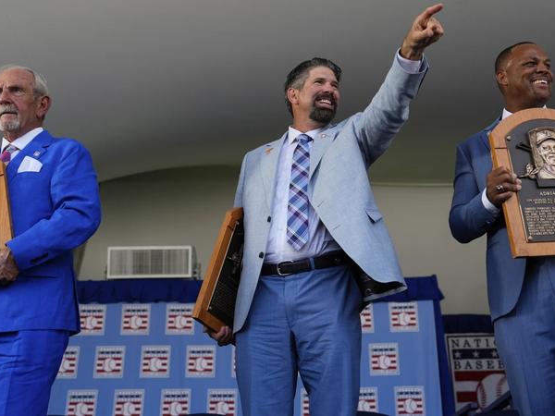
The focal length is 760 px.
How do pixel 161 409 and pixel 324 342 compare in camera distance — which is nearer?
pixel 324 342

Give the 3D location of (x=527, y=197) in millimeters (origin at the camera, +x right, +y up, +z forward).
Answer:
(710, 30, 2157)

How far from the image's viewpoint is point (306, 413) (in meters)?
4.70

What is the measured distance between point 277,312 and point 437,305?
2920 millimetres

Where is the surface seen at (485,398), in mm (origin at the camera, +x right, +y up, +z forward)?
(1487, -1368, 5441)

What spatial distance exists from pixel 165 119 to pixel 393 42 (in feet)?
5.47

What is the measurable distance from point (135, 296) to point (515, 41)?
9.47 feet

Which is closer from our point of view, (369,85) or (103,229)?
(369,85)

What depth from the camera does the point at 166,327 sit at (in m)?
4.89

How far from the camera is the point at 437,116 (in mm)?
5512

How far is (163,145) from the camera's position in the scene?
18.5 feet

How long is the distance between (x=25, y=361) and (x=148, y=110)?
3250 mm

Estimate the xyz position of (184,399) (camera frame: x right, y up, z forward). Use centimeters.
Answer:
(-58, -120, 473)

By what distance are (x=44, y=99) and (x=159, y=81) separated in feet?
7.78

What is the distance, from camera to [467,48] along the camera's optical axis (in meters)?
4.70

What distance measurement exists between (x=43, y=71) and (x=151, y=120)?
0.92 meters

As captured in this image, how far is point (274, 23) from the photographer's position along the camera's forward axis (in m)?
4.45

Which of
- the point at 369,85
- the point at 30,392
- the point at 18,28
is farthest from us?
the point at 369,85

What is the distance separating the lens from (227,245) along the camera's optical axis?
2370 mm

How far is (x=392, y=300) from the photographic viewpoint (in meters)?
4.85

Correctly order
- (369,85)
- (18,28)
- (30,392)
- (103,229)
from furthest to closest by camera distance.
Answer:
(103,229) → (369,85) → (18,28) → (30,392)

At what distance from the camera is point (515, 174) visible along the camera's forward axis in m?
2.18
